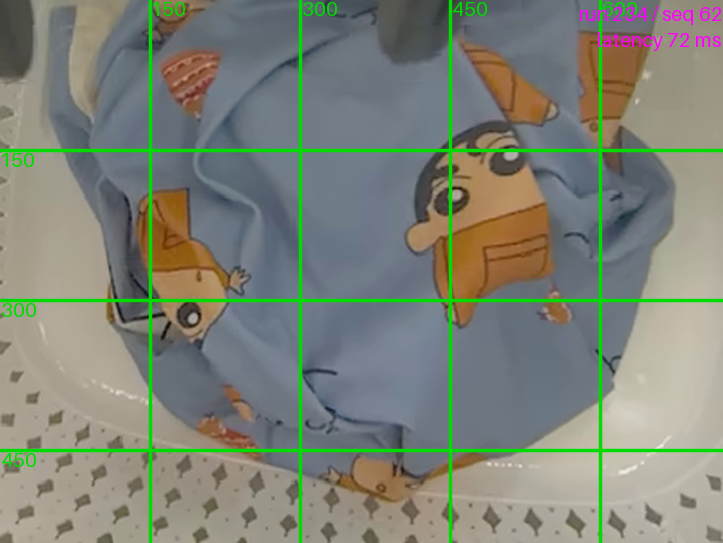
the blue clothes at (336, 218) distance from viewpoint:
24.1 centimetres
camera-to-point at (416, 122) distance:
24.0 centimetres
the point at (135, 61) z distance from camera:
25.1 centimetres
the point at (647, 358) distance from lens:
31.5 centimetres
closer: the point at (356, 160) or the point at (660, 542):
the point at (356, 160)
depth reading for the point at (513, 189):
23.9 centimetres
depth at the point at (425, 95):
23.9 centimetres
